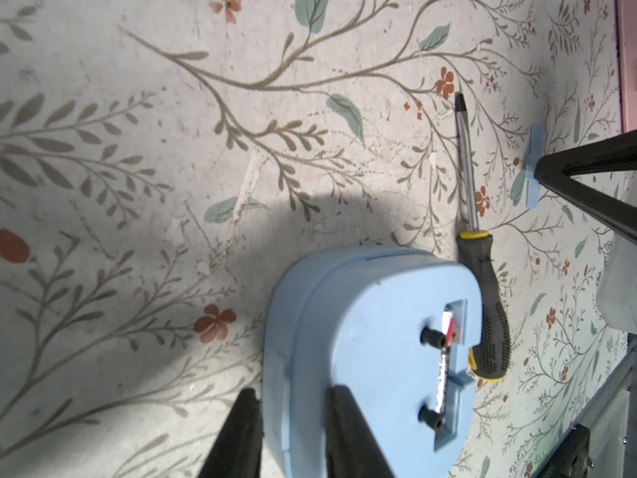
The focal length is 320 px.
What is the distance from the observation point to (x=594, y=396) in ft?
1.39

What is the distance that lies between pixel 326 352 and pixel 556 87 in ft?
0.92

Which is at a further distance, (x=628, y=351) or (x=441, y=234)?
(x=628, y=351)

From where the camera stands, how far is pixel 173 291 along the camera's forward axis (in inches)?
3.99

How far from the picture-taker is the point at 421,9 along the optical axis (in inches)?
6.18

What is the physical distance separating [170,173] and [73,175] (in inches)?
1.00

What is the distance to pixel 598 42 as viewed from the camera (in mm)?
298

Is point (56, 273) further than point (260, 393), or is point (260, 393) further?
point (260, 393)

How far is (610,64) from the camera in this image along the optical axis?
0.32 meters

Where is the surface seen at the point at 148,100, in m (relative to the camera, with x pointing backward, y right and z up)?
(-0.089, -0.050, 0.038)

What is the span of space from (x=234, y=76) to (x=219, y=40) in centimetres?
1.1

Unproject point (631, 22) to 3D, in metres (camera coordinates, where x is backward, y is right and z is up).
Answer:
(-0.311, 0.280, 0.184)

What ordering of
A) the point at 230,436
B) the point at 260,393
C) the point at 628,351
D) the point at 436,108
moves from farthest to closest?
1. the point at 628,351
2. the point at 436,108
3. the point at 260,393
4. the point at 230,436

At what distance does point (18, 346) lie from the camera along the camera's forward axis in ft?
0.26

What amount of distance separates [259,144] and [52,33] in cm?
6.3

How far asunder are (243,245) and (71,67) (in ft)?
0.23

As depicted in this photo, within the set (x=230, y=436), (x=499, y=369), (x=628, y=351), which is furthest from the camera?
(x=628, y=351)

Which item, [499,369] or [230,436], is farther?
[499,369]

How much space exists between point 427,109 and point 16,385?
0.19 metres

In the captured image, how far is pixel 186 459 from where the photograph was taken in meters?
0.11

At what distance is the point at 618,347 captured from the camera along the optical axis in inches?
17.85

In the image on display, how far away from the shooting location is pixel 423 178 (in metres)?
0.17

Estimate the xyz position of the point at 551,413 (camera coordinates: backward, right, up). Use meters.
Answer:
(-0.334, 0.216, -0.152)
